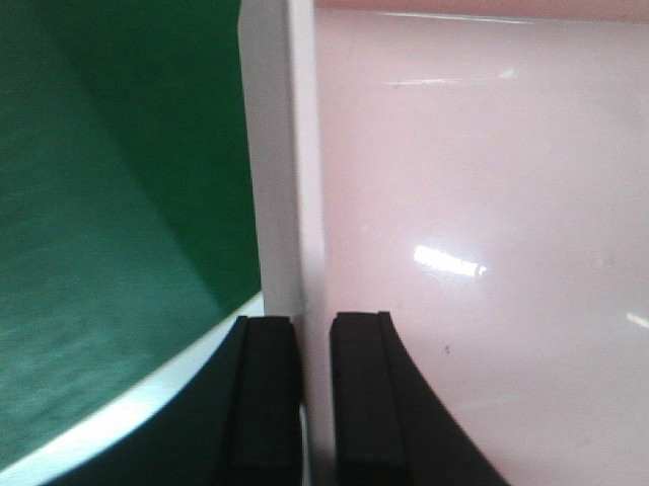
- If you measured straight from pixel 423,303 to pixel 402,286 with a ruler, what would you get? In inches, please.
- 0.5 inches
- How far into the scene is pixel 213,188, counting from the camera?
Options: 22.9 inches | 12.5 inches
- 12.5 inches
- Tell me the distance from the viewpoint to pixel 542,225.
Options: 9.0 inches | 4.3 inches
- 9.0 inches
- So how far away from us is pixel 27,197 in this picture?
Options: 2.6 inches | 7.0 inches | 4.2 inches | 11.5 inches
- 11.5 inches
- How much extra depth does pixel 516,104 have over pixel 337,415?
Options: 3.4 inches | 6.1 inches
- 6.1 inches
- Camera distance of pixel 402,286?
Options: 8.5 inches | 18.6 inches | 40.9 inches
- 8.5 inches
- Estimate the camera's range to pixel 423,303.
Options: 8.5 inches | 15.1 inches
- 8.5 inches
